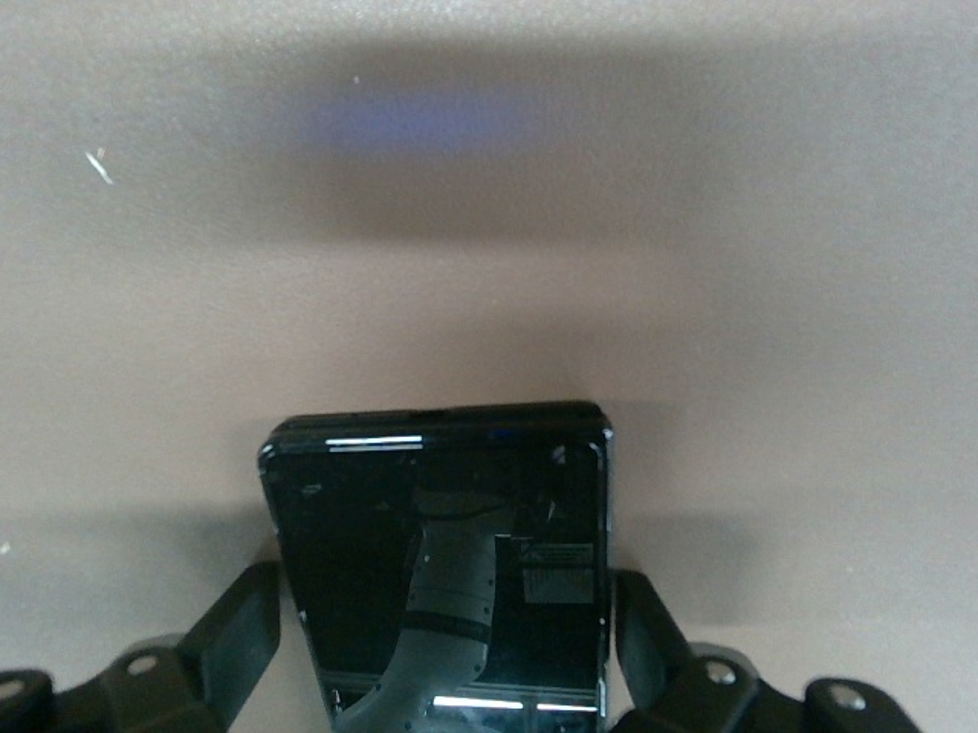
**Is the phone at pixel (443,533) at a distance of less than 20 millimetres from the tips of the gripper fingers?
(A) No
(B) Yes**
A

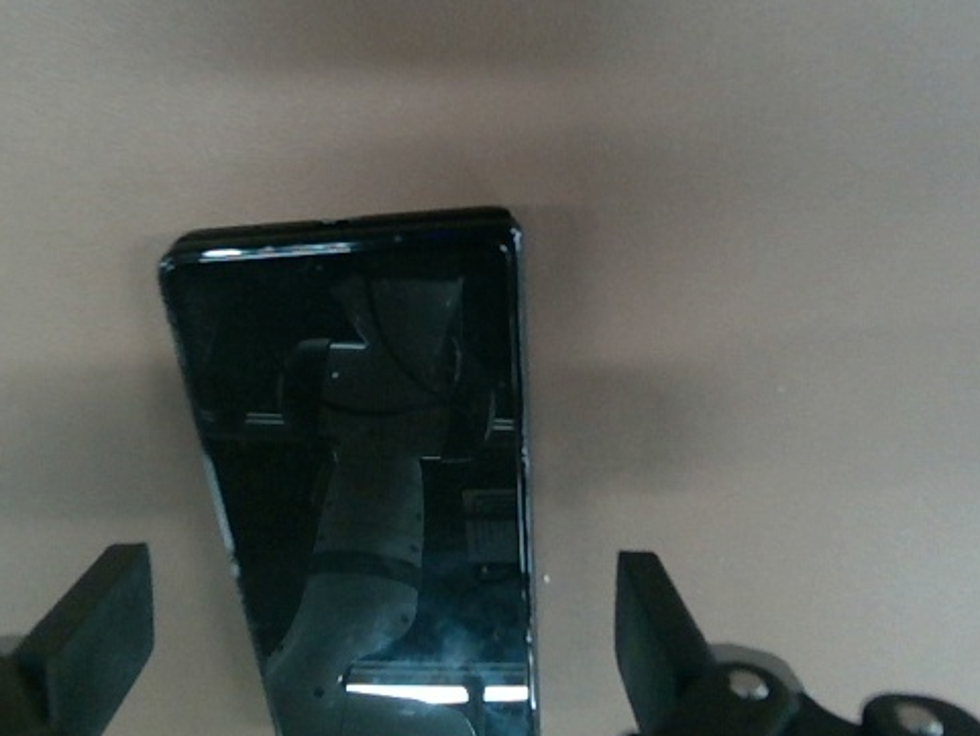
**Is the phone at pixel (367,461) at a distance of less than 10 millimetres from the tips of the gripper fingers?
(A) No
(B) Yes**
A

